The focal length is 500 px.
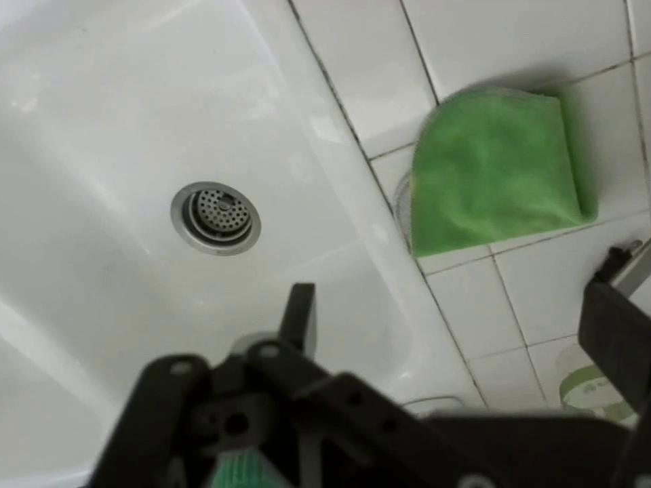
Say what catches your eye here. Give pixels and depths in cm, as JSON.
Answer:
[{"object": "counter", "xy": [362, 75], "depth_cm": 30.1}, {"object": "sink", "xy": [329, 135], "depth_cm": 32.6}, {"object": "green cloth", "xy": [498, 173], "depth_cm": 30.7}]

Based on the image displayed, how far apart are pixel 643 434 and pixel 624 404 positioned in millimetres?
376

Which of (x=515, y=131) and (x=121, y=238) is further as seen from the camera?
(x=121, y=238)

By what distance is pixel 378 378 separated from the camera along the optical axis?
0.496 m

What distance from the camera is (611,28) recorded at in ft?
0.886

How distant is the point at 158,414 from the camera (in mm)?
95

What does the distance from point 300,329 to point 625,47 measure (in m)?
0.268

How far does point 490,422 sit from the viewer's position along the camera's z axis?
9.3 cm

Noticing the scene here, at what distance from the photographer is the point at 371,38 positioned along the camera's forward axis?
0.288m

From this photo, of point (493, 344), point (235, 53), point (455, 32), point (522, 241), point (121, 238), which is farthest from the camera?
point (121, 238)

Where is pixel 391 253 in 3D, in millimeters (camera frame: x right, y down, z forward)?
(51, 7, 379)

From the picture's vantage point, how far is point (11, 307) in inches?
19.92

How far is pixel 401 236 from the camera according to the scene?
0.367 m

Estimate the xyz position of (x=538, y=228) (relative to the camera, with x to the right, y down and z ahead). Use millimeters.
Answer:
(142, -10, 322)

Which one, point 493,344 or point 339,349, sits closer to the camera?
point 493,344

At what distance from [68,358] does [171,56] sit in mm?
333

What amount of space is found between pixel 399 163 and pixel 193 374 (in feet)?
0.832

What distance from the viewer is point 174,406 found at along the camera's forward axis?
9.7 cm
